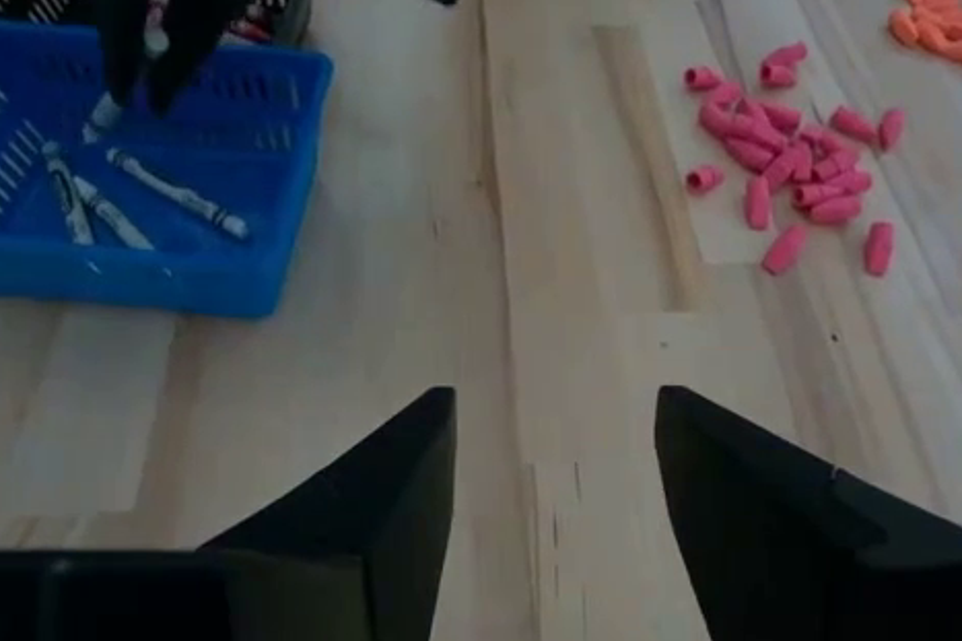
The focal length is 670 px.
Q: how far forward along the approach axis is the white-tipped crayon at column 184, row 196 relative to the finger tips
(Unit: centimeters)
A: 19.8 centimeters
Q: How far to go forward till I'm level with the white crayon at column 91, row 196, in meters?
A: 0.194 meters
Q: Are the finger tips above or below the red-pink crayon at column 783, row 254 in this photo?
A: below
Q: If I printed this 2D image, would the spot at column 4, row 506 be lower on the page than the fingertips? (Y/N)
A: Y
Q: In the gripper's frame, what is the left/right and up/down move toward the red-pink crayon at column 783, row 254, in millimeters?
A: 122 millimeters right; 37 millimeters down
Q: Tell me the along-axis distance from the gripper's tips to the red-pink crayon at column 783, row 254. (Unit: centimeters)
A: 20.4 centimeters
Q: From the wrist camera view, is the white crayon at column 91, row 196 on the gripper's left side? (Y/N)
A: Y
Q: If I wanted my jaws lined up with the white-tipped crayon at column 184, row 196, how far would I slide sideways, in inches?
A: 6.0 inches left
